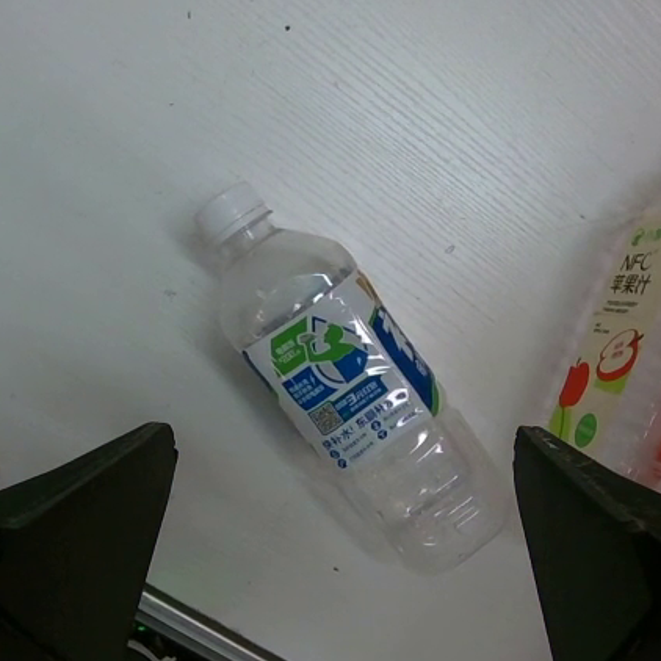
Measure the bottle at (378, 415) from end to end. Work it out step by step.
True size ≈ 19.2 cm
Endpoints: (215, 198), (477, 548)
Size in pixels = √((477 − 215)² + (548 − 198)²) = 437 px
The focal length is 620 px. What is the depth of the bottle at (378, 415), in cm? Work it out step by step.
Distance from the camera = focal length × true size / size in pixels = 620 × 19.2 / 437 = 27.2 cm
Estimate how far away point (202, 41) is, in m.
0.283
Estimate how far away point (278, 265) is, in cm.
25.6
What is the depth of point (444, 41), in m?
0.299
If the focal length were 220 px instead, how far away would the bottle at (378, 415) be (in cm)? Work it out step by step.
Distance from the camera = focal length × true size / size in pixels = 220 × 19.2 / 437 = 9.7 cm
